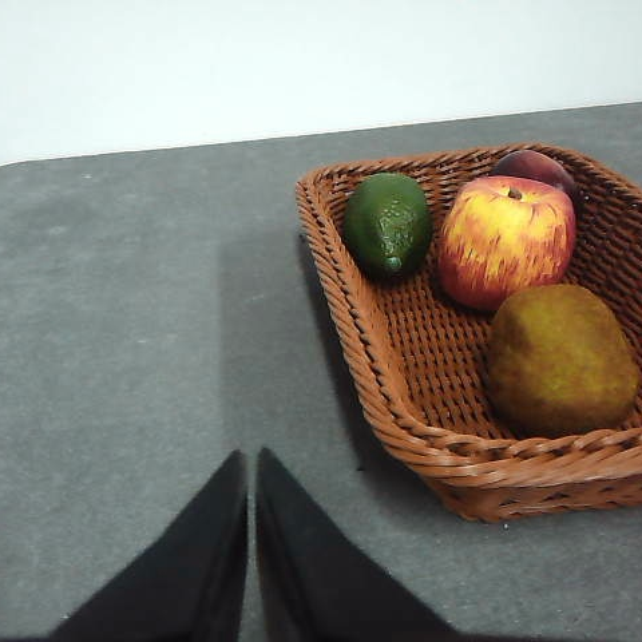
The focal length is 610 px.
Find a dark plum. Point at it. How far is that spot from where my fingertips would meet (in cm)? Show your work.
Where the fingertips would meet: at (257, 467), depth ≈ 12.3 cm
Dark plum: at (537, 166), depth ≈ 36.9 cm
Ahead = object depth − fingertip depth = 36.9 − 12.3 = 24.6 cm
Right of the fingertips ≈ 17.1 cm
Down from the fingertips ≈ -12.4 cm
Straight-line distance = √(ahead² + right² + down²) = √(24.6² + 17.1² + (-12.4)²) = 32.4 cm
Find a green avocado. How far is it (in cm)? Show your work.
Position in the image: (389, 222)
Edges: (343, 226), (432, 226)
Size in pixels = 432 − 343 = 89 px
Actual size ≈ 5.4 cm
Distance from the camera = focal length × actual size ÷ size in pixels = 610 × 5.4 ÷ 89 = 37.0 cm
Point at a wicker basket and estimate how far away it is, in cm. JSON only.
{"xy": [443, 442], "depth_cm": 20.1}
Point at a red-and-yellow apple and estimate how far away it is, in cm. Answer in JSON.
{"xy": [506, 240], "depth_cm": 30.9}
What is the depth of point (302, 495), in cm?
10.1
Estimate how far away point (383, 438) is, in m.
0.208
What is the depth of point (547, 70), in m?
0.694
